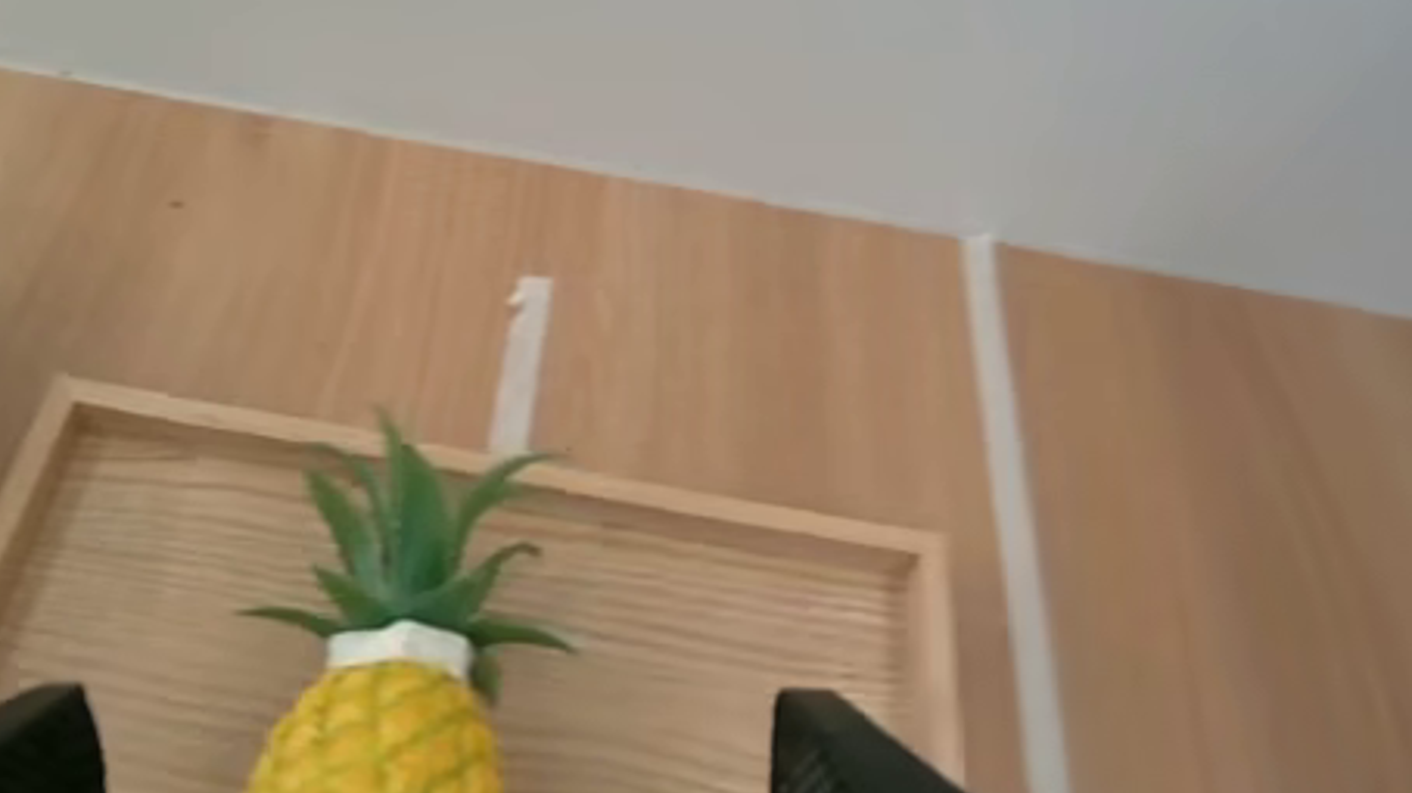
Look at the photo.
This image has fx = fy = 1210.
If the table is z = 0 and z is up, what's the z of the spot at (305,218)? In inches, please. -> 0.0 inches.
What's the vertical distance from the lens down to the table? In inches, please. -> 12.2 inches.
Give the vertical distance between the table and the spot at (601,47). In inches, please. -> 2.1 inches.
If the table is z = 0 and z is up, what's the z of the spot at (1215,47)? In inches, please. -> 3.7 inches.
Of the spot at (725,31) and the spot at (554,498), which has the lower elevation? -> The spot at (554,498).
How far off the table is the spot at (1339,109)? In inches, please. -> 3.2 inches.
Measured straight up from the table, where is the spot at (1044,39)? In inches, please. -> 3.4 inches.
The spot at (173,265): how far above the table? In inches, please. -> 0.0 inches.
